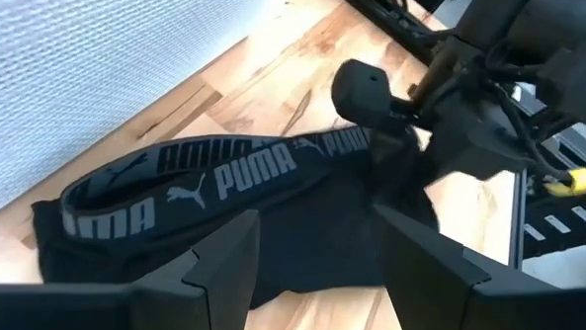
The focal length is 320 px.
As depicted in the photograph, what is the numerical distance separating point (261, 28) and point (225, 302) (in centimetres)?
39.0

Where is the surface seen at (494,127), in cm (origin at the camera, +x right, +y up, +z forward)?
(14.7, 2.7, 23.4)

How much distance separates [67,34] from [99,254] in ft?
0.441

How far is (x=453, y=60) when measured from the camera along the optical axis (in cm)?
24.6

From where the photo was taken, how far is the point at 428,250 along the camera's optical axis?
7.2 cm

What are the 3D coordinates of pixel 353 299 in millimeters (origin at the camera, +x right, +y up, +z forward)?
(52, -116, 273)

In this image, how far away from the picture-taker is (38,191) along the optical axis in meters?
0.216

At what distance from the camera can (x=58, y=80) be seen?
6.34 inches

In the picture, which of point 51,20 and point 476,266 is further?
point 51,20

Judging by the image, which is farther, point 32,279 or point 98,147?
point 98,147

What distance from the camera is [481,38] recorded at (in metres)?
0.229

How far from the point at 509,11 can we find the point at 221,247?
243mm

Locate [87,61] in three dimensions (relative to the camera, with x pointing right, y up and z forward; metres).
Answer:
(-0.110, 0.055, 0.169)

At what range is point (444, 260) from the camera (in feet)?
0.221

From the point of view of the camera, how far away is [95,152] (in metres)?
0.245

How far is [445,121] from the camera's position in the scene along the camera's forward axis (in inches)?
9.82

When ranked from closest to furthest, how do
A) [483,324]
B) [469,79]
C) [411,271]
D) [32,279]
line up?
[483,324] → [411,271] → [32,279] → [469,79]

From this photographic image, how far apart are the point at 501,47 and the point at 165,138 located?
0.859 ft

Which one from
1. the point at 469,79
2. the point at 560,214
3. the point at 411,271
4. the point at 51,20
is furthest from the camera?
the point at 560,214

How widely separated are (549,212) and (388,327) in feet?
1.558

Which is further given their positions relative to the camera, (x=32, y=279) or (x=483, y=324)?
(x=32, y=279)

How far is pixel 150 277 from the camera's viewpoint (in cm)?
6.1

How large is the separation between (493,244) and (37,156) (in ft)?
1.469
